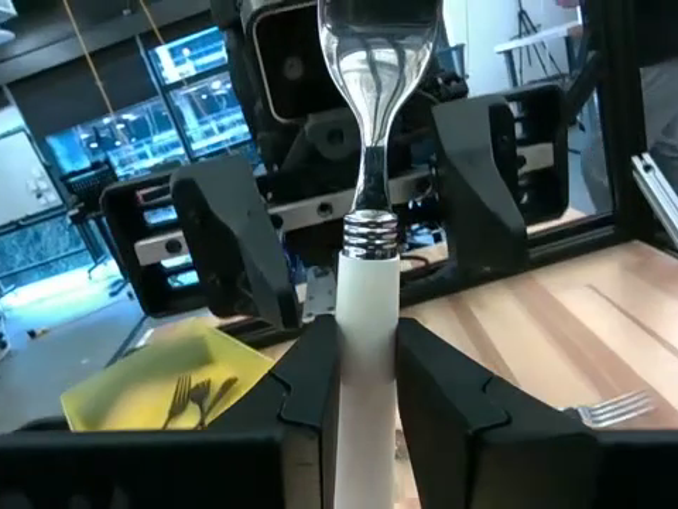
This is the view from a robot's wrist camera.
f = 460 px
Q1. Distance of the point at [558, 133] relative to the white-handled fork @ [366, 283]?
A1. 13.3 cm

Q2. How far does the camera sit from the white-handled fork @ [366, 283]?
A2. 9.6 cm

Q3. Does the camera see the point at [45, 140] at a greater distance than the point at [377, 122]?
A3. Yes

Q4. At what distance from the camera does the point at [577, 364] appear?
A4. 41.5 cm

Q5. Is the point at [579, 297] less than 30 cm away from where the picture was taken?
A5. No

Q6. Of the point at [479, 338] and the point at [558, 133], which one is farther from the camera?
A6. The point at [479, 338]

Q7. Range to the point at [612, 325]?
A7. 44.7 cm

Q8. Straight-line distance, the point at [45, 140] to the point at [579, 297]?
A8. 490.7 cm

